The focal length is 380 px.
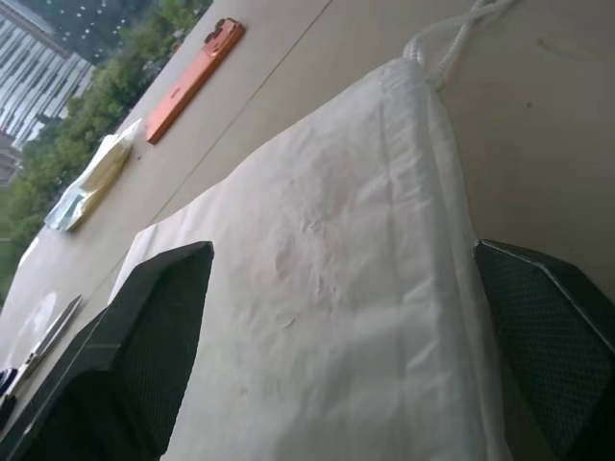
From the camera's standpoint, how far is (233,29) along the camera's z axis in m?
0.39

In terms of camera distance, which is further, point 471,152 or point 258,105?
point 258,105

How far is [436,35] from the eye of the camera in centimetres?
16.1

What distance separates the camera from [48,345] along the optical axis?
33.7 cm

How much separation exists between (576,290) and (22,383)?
0.43 meters

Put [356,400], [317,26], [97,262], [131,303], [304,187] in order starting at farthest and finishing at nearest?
[97,262] → [317,26] → [304,187] → [356,400] → [131,303]

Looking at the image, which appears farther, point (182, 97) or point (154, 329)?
point (182, 97)

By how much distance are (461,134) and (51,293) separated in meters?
0.48

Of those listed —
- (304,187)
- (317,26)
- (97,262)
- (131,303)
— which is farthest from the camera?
(97,262)

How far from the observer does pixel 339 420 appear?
0.311 ft

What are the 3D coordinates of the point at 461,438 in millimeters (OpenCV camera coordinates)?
(31, 42, 76)

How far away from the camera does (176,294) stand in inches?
2.97

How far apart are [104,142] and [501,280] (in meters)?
0.55

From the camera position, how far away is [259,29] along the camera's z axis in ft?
1.18

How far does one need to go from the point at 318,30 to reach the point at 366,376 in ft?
0.80

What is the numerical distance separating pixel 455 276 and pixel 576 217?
0.102 feet

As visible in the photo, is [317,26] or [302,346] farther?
[317,26]

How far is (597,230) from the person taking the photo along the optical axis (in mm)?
85

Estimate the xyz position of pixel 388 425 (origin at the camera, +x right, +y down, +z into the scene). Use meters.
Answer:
(0.018, 0.044, 0.086)

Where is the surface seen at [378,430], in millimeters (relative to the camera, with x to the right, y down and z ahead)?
(16, 46, 87)

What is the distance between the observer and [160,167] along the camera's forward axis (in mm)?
366

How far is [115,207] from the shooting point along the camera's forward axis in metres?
0.41

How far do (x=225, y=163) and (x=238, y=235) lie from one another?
3.75 inches
